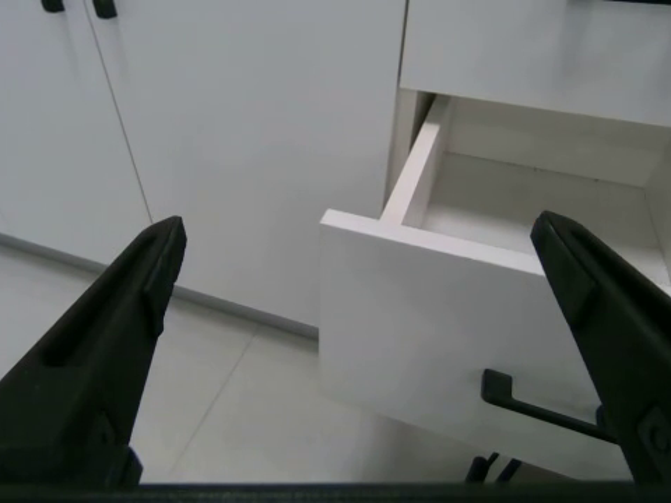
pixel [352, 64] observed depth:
19 inches
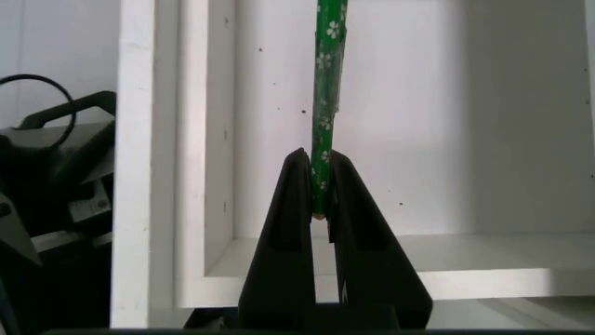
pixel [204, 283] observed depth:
7 inches
